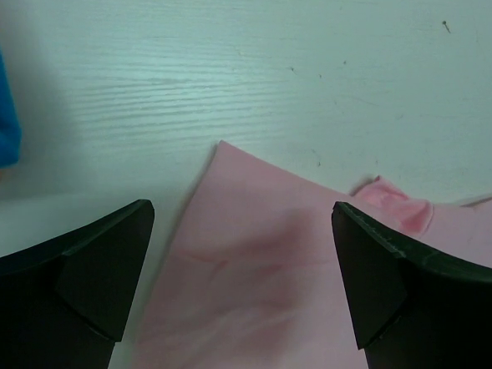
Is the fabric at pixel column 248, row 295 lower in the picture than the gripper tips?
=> Yes
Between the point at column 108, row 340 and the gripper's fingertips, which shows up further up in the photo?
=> The gripper's fingertips
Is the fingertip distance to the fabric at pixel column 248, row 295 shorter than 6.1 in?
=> Yes
